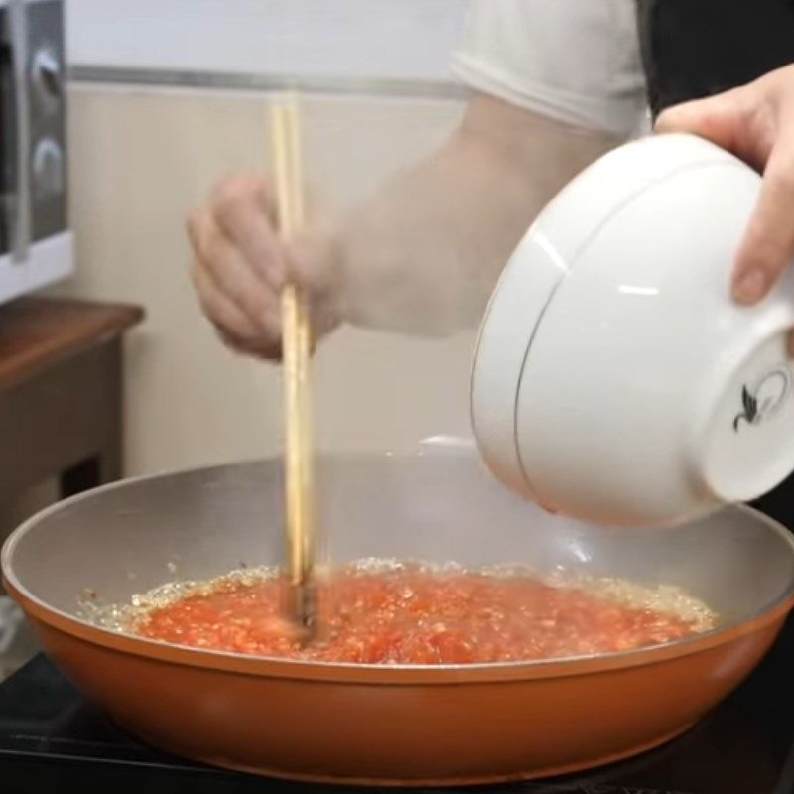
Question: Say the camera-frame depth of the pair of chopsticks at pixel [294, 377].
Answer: 97.2 cm.

